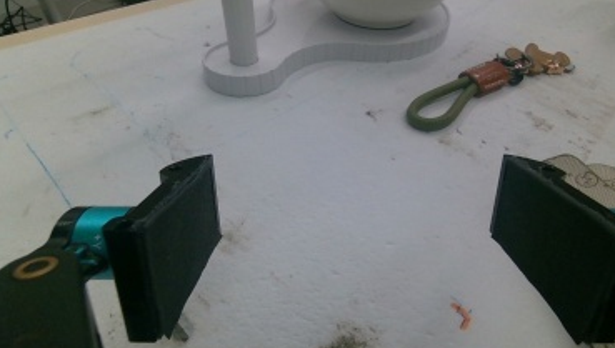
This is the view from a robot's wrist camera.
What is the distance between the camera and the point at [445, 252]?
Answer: 0.17 metres
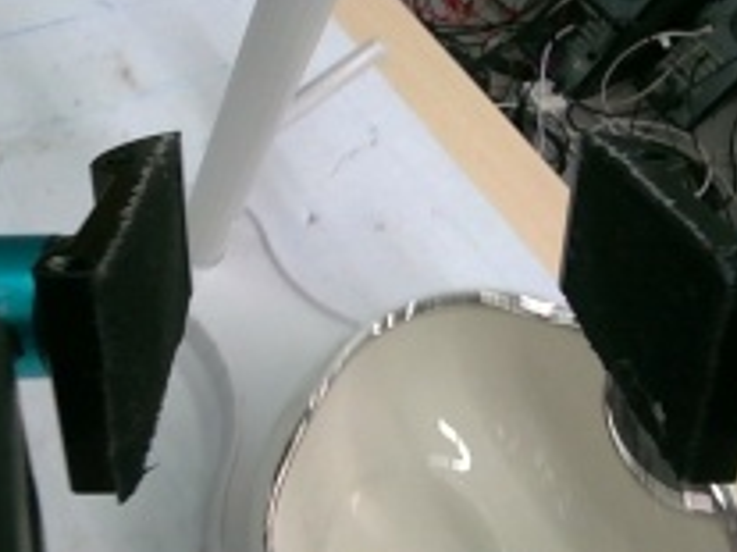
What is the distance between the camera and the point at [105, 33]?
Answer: 0.36 metres
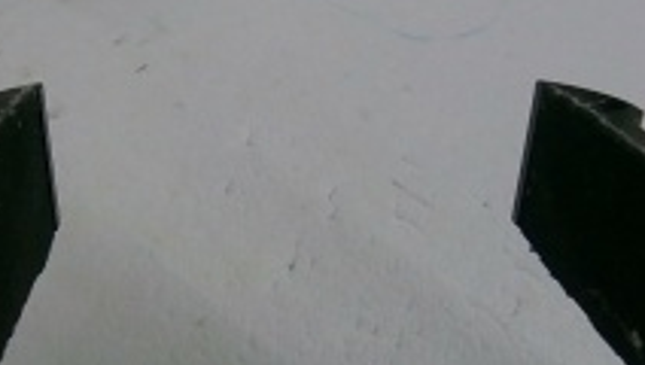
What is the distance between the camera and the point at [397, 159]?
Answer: 0.20 metres
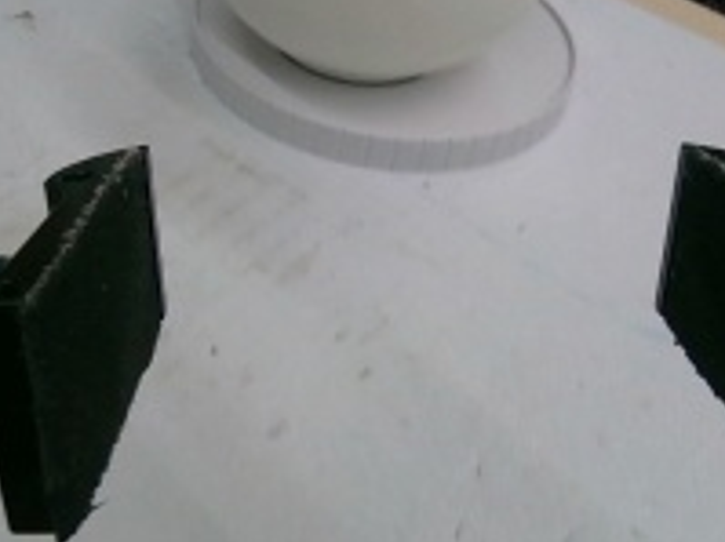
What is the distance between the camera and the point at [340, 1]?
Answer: 0.25 metres
